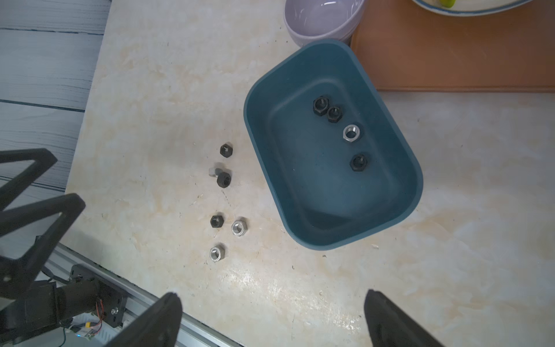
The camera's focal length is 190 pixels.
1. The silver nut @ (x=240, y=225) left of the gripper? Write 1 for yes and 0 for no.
1
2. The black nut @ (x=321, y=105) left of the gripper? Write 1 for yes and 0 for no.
0
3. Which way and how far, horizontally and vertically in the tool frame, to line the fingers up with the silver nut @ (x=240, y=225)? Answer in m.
It's 0.062 meters left and 0.127 meters down.
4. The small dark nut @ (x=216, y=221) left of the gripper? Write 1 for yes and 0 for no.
1
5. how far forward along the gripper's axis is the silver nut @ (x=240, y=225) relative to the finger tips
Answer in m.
Around 0.214 meters to go.
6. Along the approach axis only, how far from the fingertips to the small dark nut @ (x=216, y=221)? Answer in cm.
23.1 centimeters forward.
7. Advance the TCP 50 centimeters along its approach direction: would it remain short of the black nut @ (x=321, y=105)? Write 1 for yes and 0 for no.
0
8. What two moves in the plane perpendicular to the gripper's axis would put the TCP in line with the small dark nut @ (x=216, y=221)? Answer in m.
Shift 0.108 meters left and 0.130 meters down.
